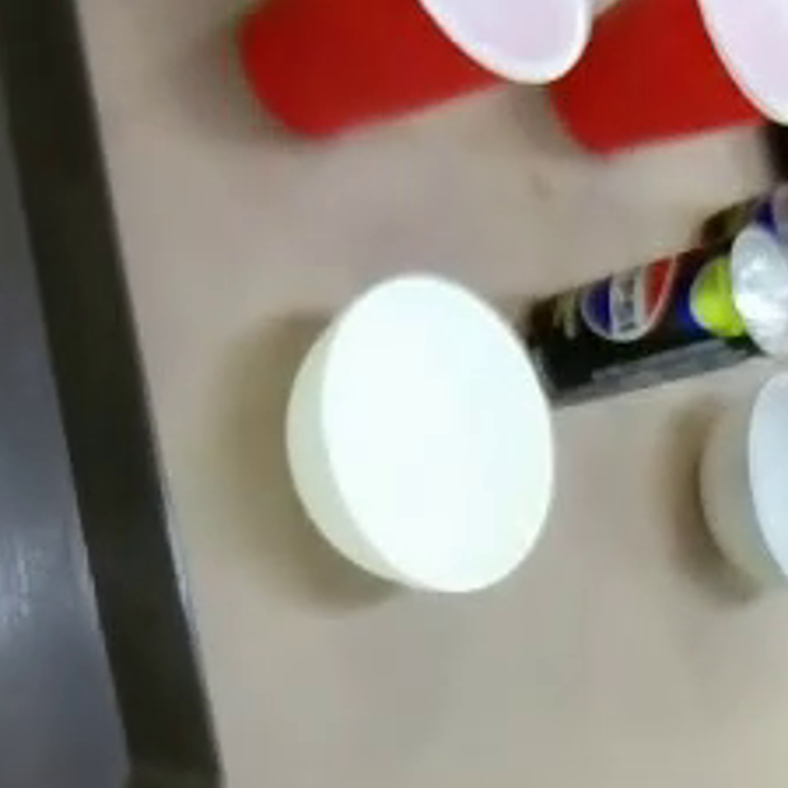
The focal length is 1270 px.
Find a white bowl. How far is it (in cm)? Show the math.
Pixel: (422, 415)
Endpoints: (420, 278), (420, 586)
Size in the image = 586 − 278 = 308 px
Real size ≈ 11.1 cm
Distance from the camera = focal length × real size ÷ size in the image = 1270 × 11.1 ÷ 308 = 45.8 cm
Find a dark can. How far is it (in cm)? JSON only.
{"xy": [702, 309], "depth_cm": 47.6}
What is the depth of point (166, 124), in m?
0.441
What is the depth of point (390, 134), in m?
0.515
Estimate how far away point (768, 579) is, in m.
0.603
